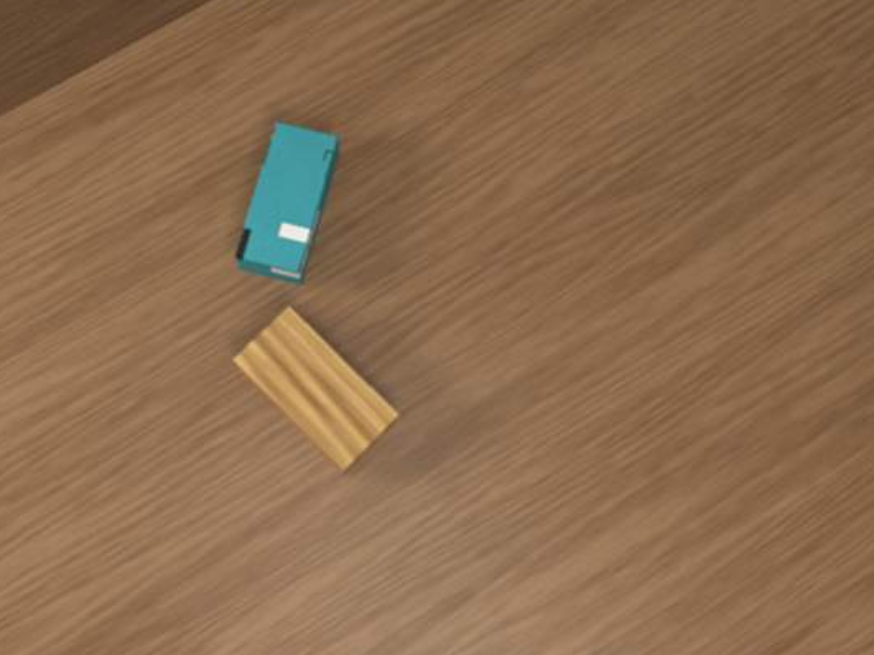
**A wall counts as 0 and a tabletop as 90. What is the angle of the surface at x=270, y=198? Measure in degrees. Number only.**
90

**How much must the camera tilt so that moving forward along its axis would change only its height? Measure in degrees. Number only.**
14

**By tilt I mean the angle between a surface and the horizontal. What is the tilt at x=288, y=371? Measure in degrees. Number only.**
0

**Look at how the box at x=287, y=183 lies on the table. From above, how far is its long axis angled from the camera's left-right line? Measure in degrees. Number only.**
76

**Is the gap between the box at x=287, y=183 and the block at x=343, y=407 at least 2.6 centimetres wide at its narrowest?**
No

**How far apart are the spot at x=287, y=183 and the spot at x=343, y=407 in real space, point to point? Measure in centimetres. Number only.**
12.0

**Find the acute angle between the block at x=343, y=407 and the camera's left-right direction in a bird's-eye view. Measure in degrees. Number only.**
44

